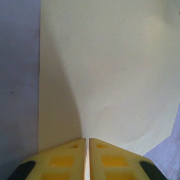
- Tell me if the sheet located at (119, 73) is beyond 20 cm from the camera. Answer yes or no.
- no
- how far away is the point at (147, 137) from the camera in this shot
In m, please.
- 0.160 m
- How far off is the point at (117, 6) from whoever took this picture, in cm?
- 8.3 cm
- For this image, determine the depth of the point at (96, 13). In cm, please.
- 7.4 cm
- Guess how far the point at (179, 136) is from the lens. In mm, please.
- 255 mm
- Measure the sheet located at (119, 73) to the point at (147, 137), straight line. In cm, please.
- 9.5 cm
